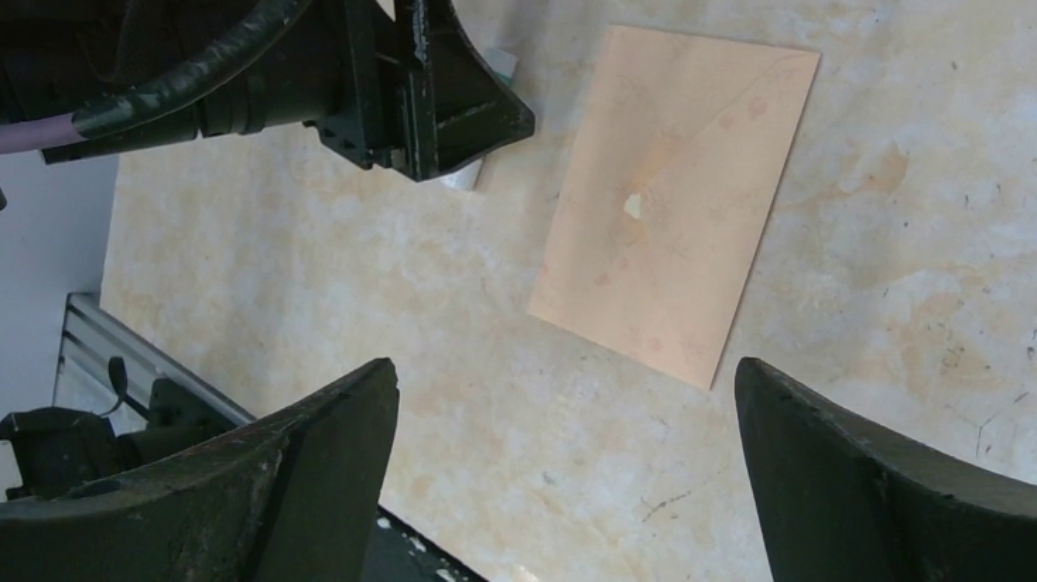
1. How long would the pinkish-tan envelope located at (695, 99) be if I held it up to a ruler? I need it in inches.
Approximately 6.3 inches.
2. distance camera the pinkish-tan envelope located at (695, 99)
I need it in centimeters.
It's 29.7 centimeters away.
